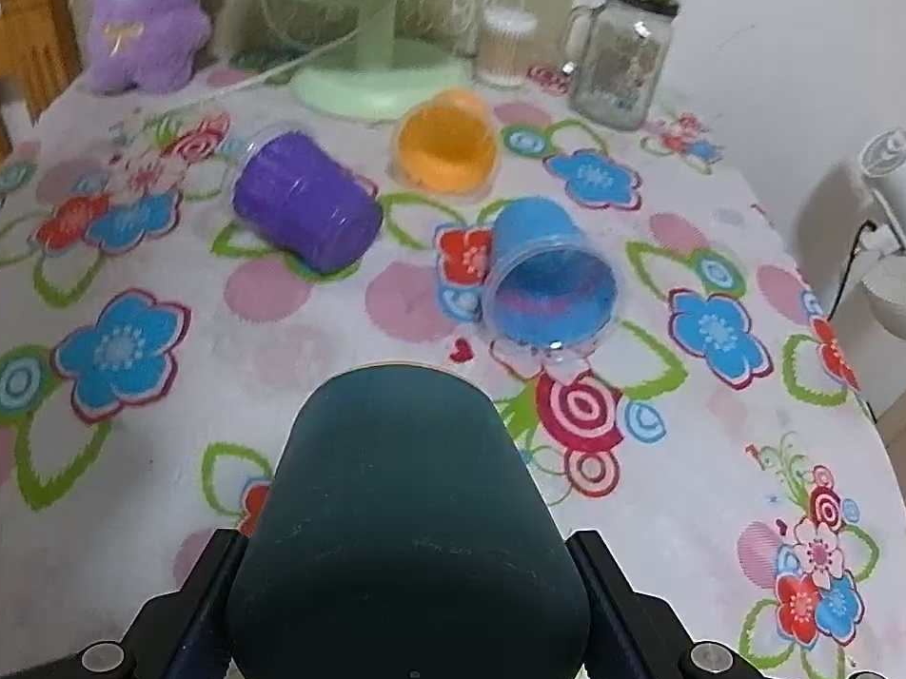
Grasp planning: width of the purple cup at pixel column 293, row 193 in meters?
About 0.062 m, judging by the image.

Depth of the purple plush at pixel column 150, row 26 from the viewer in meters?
The purple plush at pixel column 150, row 26 sits about 0.444 m away.

